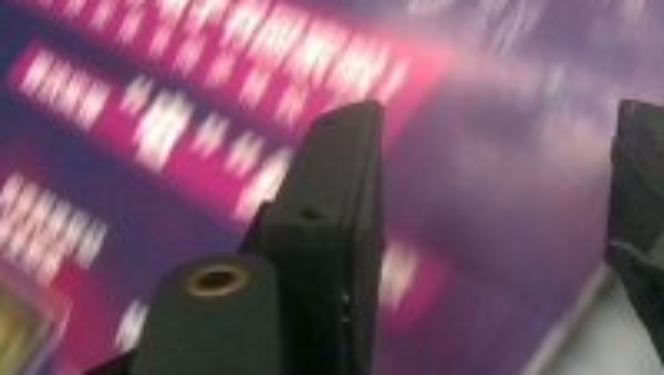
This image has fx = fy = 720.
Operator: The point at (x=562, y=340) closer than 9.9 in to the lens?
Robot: yep
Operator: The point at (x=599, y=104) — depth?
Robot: 4.7 in
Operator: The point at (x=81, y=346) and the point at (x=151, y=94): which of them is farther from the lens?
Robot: the point at (x=151, y=94)
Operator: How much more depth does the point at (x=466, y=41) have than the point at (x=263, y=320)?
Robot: 2.7 in
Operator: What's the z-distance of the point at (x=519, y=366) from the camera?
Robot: 4.6 in
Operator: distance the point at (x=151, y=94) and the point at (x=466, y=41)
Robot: 2.7 in
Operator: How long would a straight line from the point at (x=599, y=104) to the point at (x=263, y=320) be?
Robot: 3.1 in
